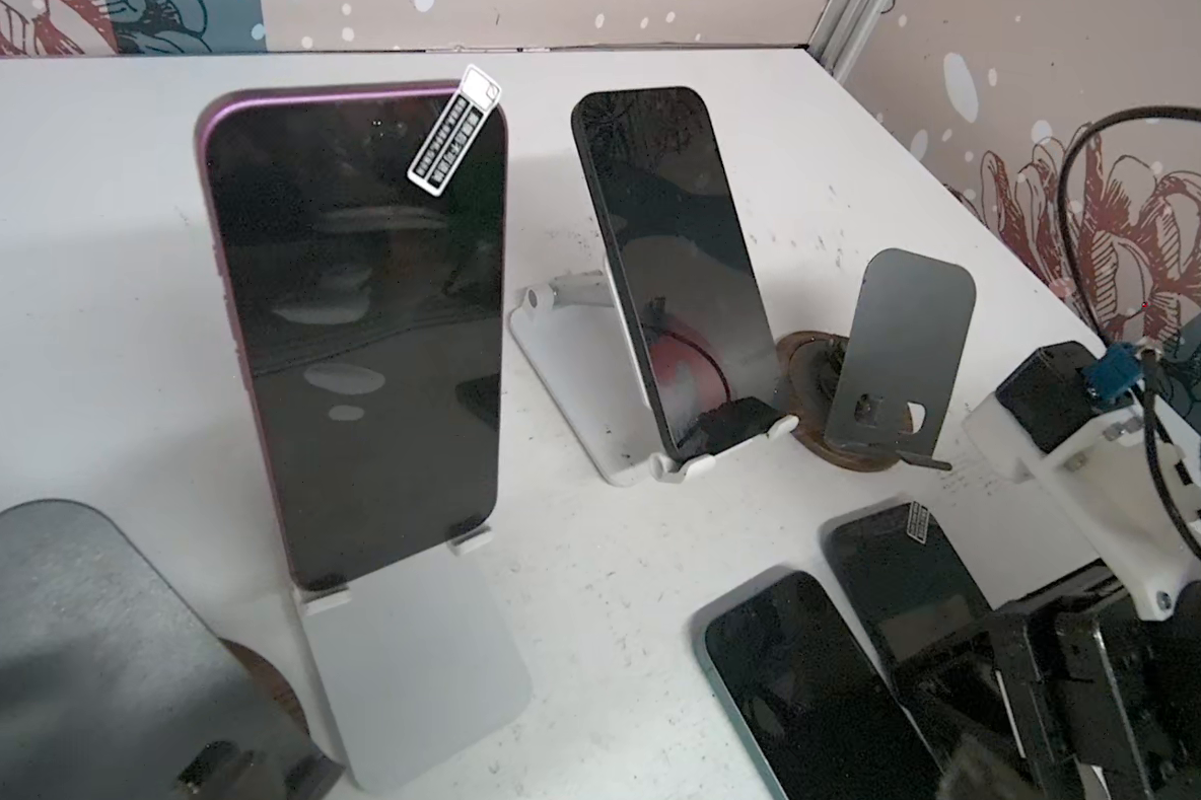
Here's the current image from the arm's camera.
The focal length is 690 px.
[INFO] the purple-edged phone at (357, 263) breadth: 70 mm.
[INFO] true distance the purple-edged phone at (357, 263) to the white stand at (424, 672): 148 mm.
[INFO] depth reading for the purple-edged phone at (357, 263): 171 mm.
